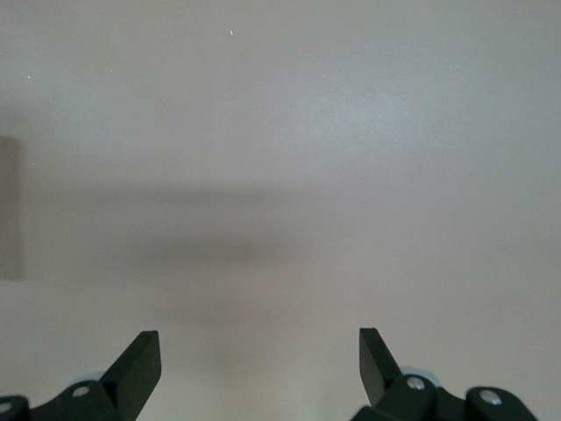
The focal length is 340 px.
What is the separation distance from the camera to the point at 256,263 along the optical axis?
22.65 inches

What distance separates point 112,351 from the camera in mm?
625

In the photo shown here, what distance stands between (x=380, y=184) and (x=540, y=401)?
0.483 meters

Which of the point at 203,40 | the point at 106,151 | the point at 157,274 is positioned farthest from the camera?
the point at 157,274

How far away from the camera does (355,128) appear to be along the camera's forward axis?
52.4 centimetres

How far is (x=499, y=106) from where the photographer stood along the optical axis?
0.505 m

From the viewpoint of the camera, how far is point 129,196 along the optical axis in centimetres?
56.7

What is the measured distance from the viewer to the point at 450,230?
1.788 feet

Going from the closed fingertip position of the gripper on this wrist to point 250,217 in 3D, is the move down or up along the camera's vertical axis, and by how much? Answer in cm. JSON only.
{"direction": "up", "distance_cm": 5.1}

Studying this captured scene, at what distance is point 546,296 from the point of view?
556 millimetres

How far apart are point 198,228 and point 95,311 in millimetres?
254

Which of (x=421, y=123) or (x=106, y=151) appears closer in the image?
(x=421, y=123)

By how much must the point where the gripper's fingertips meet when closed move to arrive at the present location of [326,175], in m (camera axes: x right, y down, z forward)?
(0.080, -0.117, 0.376)

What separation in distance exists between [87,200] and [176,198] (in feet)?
0.514

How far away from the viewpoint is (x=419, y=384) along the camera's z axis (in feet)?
0.334

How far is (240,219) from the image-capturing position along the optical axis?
0.562 m

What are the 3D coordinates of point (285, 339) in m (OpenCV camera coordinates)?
(0.005, 0.227, 0.600)

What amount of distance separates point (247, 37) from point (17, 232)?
1.702 feet

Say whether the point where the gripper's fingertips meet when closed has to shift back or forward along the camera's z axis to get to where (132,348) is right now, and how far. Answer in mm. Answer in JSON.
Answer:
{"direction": "back", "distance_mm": 33}

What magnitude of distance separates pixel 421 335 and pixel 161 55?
0.627 meters

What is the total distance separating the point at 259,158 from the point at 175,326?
0.338 m

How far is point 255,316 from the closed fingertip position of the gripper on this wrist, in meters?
0.450

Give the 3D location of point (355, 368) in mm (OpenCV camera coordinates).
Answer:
(130, 280, 603)

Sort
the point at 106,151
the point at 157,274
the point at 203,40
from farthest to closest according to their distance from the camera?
the point at 157,274 → the point at 106,151 → the point at 203,40

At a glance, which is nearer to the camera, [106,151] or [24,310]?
[106,151]

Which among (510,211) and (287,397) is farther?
(287,397)

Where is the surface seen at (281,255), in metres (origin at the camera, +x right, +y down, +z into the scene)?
(-0.002, 0.073, 0.570)
